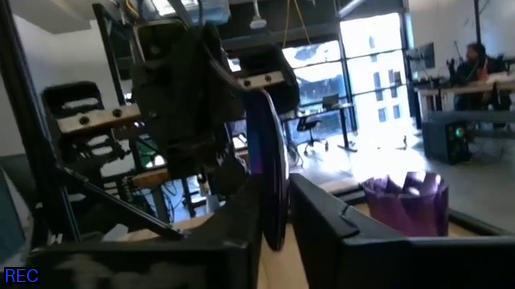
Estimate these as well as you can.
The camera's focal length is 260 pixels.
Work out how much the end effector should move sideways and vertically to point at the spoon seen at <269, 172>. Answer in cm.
0.6 to the left, 1.4 up
